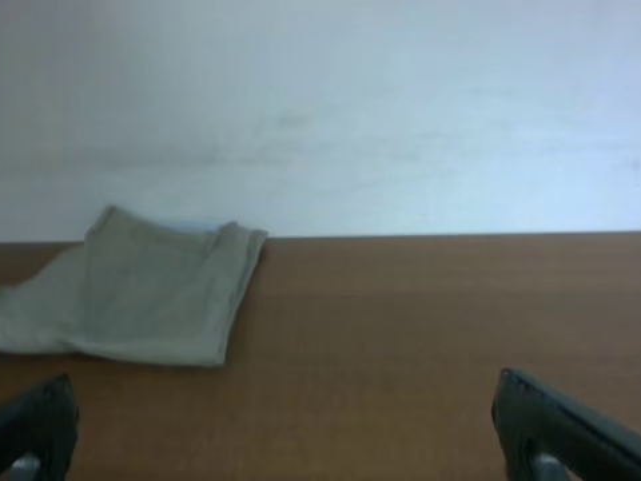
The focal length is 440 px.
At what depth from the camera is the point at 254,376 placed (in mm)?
397

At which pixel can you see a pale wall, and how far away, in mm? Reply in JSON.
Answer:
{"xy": [326, 108], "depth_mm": 569}

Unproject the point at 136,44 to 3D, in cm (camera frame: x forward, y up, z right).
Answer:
(53.8, 25.1, -23.6)

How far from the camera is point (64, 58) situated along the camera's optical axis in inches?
21.49

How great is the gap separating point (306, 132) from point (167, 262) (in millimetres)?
249

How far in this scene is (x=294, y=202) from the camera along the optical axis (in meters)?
0.63

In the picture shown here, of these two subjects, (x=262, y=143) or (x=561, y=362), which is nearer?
(x=561, y=362)

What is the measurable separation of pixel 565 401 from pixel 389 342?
0.37 metres

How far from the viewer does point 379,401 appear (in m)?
0.37

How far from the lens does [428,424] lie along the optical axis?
0.35m

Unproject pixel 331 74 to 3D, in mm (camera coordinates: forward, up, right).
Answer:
(552, 211, 13)

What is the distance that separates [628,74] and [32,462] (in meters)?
0.68

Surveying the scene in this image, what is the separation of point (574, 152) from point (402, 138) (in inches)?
8.89

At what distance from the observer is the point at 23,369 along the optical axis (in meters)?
0.41

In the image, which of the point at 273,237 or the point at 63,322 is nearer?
the point at 63,322

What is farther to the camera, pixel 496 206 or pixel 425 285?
pixel 496 206

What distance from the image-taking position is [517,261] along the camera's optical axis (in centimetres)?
57.3

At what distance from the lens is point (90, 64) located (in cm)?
54.9
